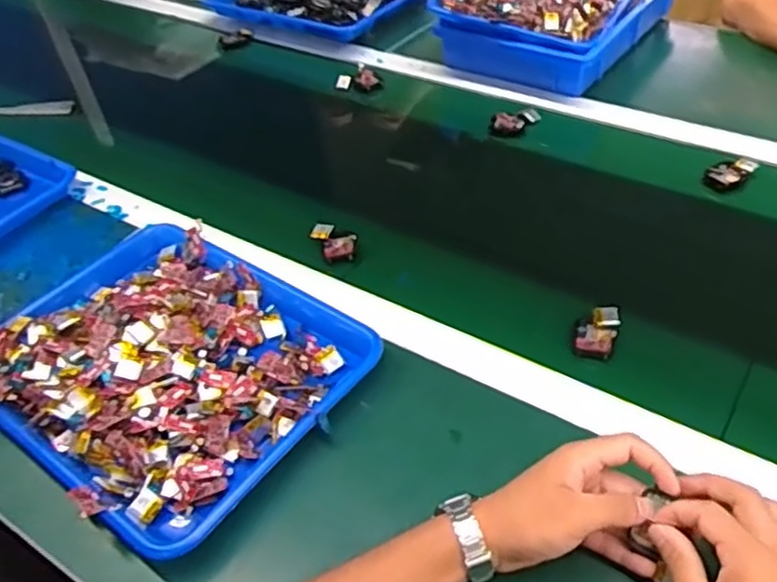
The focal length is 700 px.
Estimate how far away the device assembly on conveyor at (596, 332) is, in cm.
63.0
